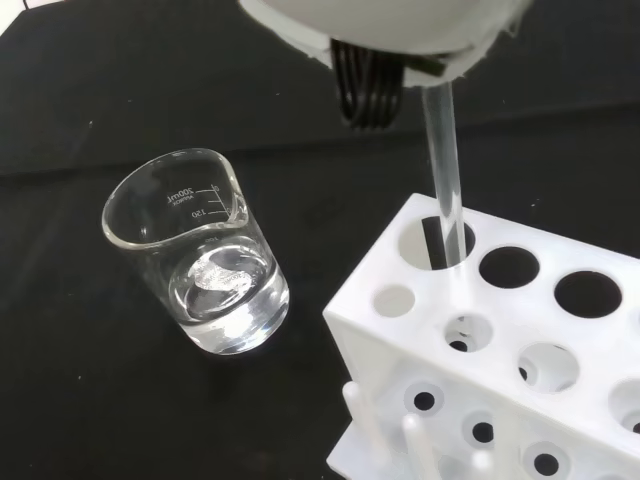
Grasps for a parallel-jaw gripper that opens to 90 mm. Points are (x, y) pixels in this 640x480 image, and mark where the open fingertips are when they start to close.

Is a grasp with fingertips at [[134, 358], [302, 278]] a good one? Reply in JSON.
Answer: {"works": false, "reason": "misses"}

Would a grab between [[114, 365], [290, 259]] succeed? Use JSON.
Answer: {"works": false, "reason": "slips"}

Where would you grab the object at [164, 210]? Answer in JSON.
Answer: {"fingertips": [[112, 282], [267, 191]]}

